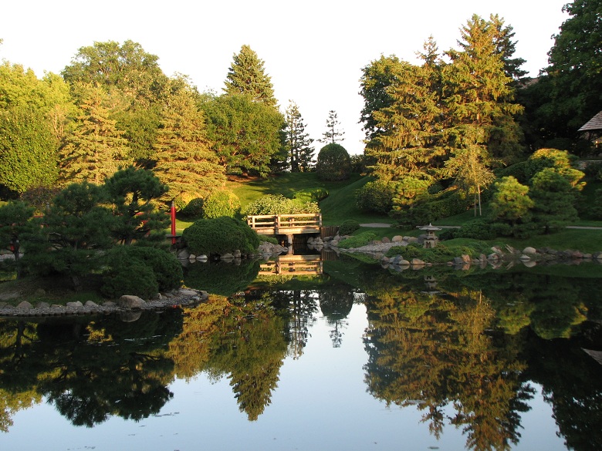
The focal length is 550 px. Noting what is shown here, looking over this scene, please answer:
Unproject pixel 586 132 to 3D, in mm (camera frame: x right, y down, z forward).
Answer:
(17355, -5668, 33375)

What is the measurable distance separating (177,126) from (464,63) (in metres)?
22.0

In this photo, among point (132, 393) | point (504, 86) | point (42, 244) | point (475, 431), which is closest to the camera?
point (475, 431)

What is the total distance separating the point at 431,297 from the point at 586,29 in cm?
2488

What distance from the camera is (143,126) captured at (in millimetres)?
45219

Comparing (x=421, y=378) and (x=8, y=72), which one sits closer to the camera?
(x=421, y=378)

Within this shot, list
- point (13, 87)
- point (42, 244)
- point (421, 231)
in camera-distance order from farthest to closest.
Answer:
point (13, 87)
point (421, 231)
point (42, 244)

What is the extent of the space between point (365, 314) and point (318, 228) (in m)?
21.9

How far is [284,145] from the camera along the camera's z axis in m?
54.2

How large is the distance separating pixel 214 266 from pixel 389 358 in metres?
16.0

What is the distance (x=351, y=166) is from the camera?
164 feet

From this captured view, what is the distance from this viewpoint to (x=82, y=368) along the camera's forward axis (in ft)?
27.8

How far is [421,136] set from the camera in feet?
119

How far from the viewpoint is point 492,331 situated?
33.3ft

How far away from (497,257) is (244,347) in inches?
618

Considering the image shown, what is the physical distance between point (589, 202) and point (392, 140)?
43.4ft

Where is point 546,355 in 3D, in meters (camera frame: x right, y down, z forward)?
(3.88, 2.05, 8.69)

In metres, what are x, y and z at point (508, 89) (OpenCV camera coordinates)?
(12.81, -8.45, 34.00)

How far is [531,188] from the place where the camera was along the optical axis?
23984mm

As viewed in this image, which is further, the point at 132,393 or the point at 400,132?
the point at 400,132

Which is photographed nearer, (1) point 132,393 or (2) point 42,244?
(1) point 132,393

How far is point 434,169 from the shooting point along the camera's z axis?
3456 centimetres

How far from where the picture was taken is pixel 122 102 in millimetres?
48750
